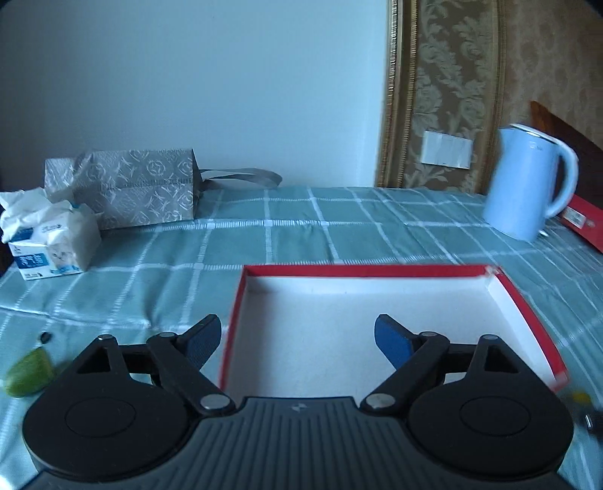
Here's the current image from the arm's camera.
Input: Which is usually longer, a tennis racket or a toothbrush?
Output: a tennis racket
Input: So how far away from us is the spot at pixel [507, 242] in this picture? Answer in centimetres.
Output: about 44.5 cm
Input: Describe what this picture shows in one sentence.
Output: A dark two-fingered gripper faces a table with a shallow white box with red edges, a light blue pitcher, a pack of tissues, a silver patterned bag and a green object.
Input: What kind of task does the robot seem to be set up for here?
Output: tabletop object handling
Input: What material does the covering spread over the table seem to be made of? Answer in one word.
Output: fabric
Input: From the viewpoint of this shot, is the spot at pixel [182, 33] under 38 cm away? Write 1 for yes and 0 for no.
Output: 0
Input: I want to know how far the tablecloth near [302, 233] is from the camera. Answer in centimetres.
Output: about 42.3 cm
